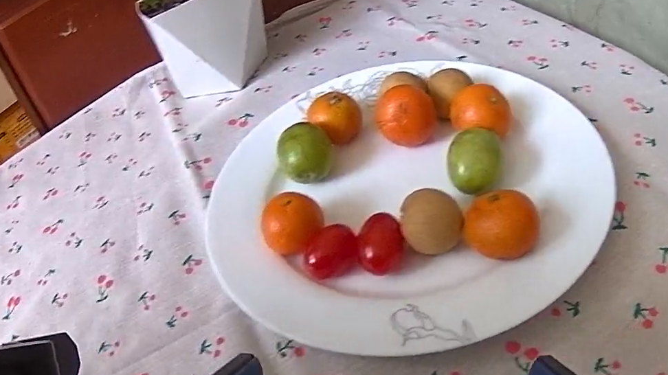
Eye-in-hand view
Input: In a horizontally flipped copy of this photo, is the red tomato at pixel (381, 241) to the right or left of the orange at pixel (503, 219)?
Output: right
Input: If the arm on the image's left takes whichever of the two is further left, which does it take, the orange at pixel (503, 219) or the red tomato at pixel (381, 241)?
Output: the red tomato
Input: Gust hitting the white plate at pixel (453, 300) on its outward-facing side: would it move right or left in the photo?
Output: left
